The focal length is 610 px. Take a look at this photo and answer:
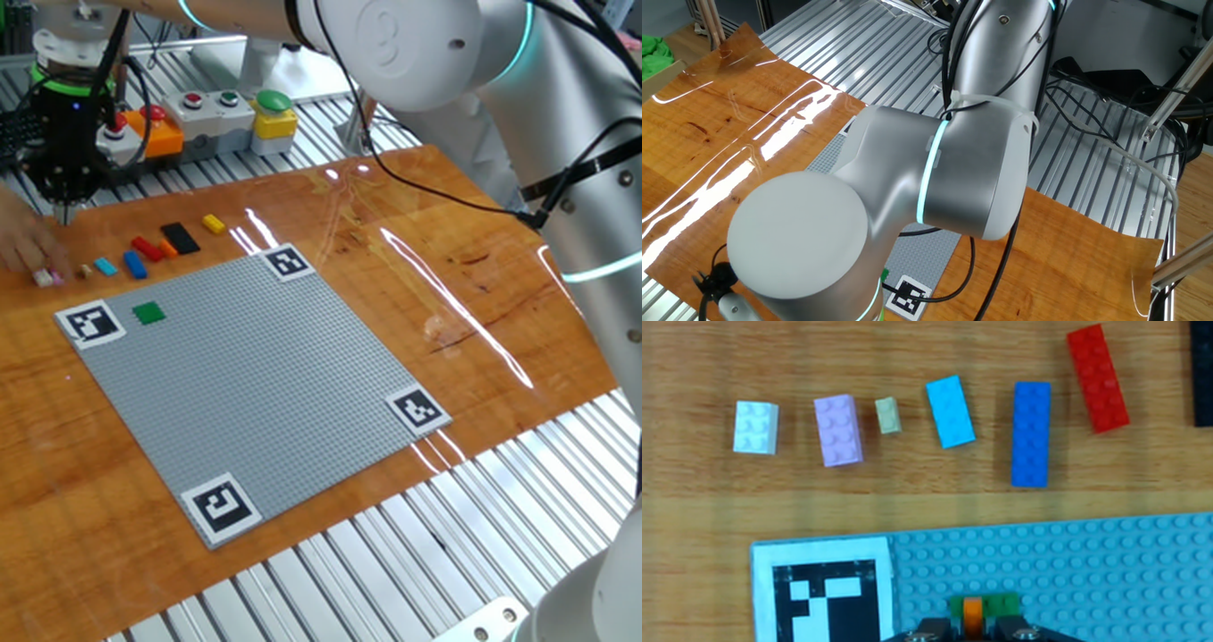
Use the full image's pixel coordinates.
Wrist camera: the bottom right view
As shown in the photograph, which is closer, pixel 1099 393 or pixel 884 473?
pixel 1099 393

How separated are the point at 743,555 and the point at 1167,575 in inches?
7.96

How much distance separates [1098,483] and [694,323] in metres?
0.21

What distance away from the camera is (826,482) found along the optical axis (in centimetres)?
30.3

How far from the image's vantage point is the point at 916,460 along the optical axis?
29.6 cm

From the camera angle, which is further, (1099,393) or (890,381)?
(890,381)

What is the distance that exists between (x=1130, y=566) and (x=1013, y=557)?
54 mm

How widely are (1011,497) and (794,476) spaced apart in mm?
106

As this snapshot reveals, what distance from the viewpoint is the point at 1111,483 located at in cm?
28.1

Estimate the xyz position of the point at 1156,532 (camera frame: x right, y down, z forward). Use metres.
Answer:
(0.105, 0.023, 0.276)

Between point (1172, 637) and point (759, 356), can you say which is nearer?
point (1172, 637)

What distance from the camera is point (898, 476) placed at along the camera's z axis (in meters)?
0.30

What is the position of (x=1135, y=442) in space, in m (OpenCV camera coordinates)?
(0.097, -0.018, 0.279)

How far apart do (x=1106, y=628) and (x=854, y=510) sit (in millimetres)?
131

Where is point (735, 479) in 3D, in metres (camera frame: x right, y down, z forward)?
(-0.094, -0.001, 0.311)

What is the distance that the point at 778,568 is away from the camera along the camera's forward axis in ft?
0.99

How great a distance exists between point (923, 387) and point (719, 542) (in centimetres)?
12.6

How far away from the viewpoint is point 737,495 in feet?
1.02

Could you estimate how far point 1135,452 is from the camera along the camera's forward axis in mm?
279

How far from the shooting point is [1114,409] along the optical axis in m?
0.27

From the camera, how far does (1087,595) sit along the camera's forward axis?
28.1cm
